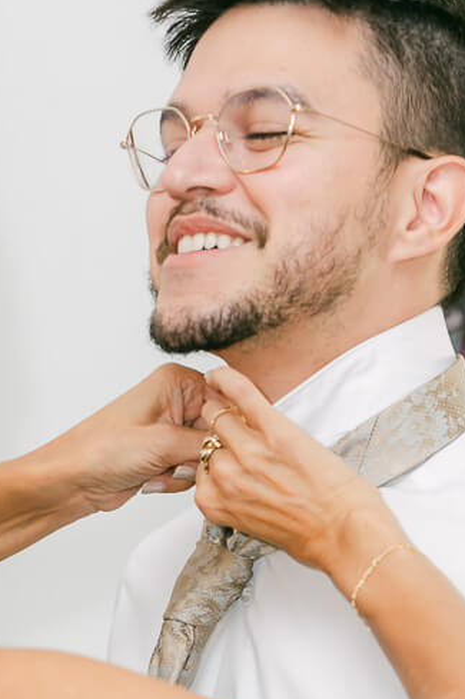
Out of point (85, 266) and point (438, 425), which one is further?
point (85, 266)

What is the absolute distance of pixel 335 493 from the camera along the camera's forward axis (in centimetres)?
98

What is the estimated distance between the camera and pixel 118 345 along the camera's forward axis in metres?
1.77

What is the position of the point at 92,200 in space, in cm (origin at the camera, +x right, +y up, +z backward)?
(-17, 18, -176)

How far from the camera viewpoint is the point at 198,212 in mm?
1229

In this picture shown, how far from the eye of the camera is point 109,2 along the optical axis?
1760 millimetres

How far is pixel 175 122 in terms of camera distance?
4.25 feet

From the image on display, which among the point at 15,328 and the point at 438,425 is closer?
the point at 438,425

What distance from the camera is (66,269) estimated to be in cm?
176

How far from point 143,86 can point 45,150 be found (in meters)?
0.14

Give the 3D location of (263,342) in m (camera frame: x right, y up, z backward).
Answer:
(0.03, 0.01, -1.24)

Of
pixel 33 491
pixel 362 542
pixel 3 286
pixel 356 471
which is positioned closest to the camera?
pixel 362 542

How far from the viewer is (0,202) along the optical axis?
1737mm

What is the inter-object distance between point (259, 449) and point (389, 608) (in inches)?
7.5

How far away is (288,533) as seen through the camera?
1.00 meters

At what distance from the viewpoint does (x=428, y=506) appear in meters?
1.11

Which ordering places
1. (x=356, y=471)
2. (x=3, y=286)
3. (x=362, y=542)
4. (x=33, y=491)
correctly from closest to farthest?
(x=362, y=542) < (x=356, y=471) < (x=33, y=491) < (x=3, y=286)

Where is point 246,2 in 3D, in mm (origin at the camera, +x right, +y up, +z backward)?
(12, 310, -1320)

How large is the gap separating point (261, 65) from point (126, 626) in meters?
0.52

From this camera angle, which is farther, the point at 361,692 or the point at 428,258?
the point at 428,258

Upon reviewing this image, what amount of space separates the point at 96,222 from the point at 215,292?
579 mm

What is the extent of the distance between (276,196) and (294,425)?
0.26 m

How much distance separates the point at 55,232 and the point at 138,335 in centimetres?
16
